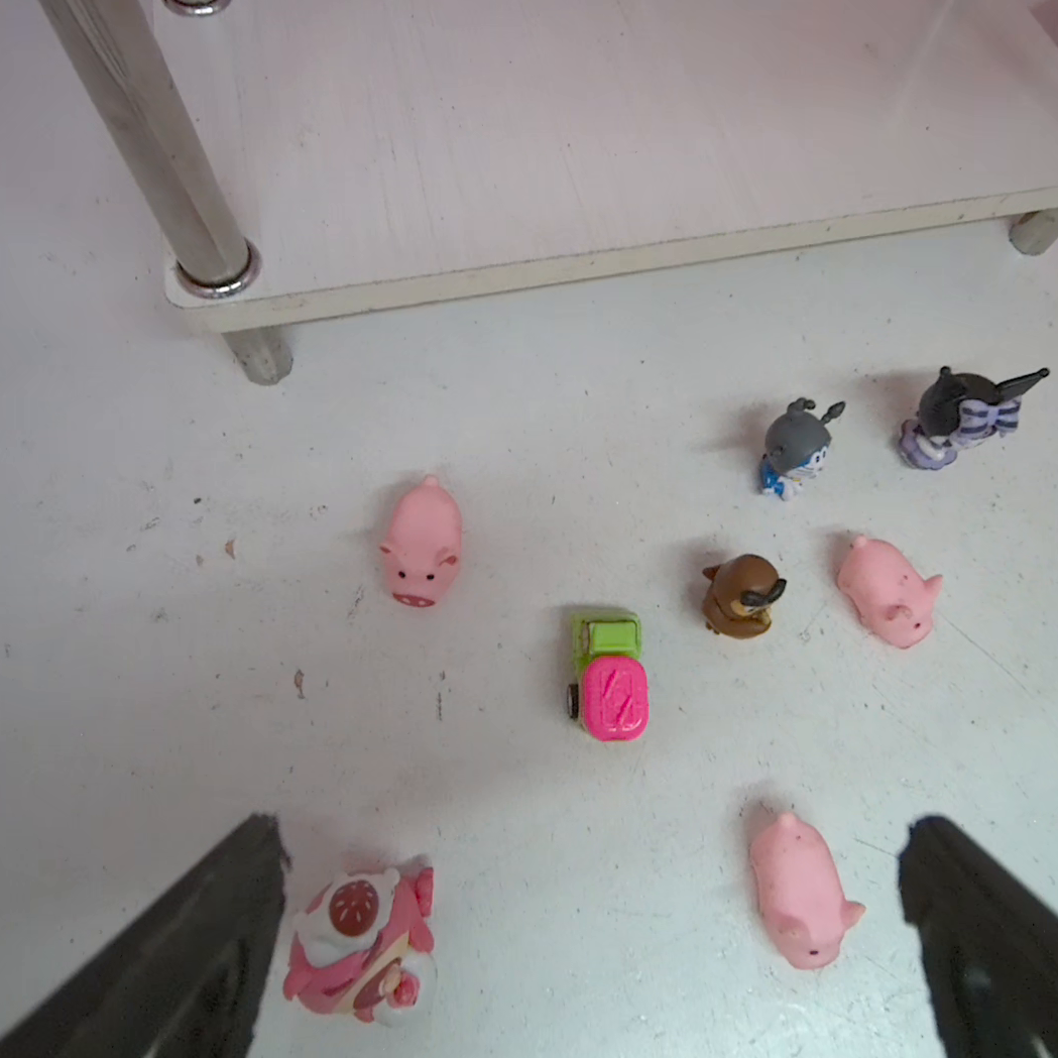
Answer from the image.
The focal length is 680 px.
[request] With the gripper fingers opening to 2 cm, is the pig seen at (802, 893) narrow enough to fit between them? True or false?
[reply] false
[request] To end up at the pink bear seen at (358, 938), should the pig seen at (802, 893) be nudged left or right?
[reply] left
